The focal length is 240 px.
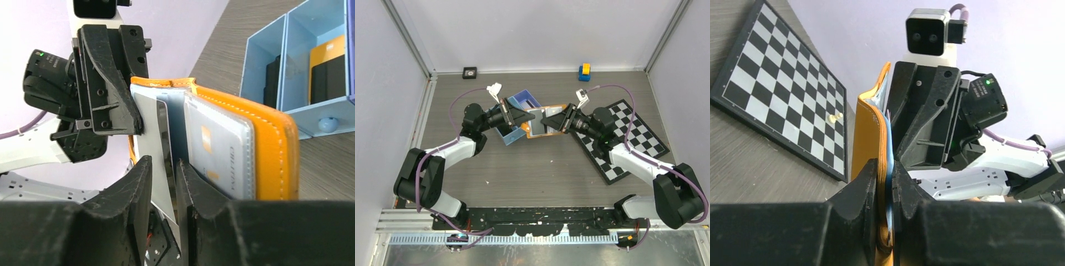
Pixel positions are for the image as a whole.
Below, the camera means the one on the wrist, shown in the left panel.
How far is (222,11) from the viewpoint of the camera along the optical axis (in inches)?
27.28

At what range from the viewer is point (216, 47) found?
634 millimetres

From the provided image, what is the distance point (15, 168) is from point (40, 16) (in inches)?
16.97

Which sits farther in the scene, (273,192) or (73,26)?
(73,26)

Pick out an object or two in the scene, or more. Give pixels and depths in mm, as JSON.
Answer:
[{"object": "pale credit card", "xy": [152, 129], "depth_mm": 150}, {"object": "blue tray", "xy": [295, 66], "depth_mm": 327}]

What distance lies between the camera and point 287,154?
0.271 ft

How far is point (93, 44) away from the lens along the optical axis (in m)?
0.205

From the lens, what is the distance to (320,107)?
252 mm

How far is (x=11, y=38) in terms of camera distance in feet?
1.931

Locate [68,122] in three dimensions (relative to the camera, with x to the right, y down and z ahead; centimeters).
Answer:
(-15.7, -1.5, 34.1)

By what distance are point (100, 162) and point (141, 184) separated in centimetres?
76.7

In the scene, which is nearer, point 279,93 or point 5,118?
point 279,93

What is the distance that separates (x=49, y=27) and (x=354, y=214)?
2.407 ft

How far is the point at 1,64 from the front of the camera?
1.976 feet

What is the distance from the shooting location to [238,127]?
0.093 meters

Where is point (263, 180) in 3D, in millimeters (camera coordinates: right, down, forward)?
(32, 18, 90)

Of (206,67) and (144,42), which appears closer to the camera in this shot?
(144,42)
